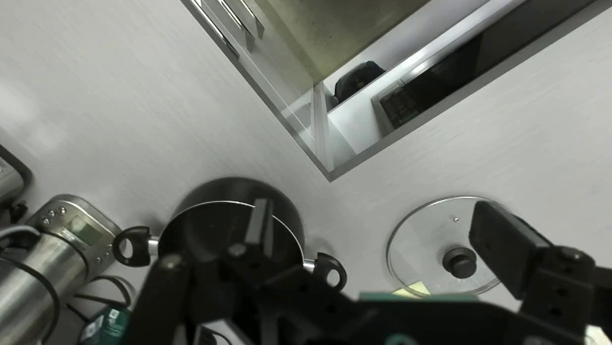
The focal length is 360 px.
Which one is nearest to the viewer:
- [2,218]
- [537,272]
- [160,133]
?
[537,272]

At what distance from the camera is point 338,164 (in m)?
0.736

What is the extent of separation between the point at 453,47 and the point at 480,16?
0.086 m

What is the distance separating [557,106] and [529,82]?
65 mm

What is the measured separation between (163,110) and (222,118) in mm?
100

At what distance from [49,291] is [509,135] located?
0.837m

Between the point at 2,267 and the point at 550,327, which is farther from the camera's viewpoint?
the point at 2,267

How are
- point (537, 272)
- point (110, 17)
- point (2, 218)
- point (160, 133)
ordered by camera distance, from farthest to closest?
point (2, 218) > point (160, 133) > point (110, 17) > point (537, 272)

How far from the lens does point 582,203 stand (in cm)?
65.2

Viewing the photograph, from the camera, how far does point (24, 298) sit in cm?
61.6

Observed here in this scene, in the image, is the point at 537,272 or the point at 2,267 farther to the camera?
the point at 2,267

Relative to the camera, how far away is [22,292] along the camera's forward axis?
61.9cm

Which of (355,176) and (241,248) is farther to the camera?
(355,176)

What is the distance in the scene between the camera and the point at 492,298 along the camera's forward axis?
0.761m

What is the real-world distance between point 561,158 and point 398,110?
339 millimetres

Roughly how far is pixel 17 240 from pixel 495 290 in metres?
0.953

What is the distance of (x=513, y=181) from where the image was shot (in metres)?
0.637

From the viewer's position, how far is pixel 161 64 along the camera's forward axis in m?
0.570

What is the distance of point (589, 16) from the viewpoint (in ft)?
1.726

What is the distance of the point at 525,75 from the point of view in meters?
0.557

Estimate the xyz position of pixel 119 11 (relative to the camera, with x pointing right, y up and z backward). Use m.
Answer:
(-0.276, 0.238, -0.537)

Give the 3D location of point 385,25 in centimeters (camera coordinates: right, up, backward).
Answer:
(30.8, 57.0, -142.0)

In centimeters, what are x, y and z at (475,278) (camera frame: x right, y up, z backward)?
(33.8, -21.2, -73.2)
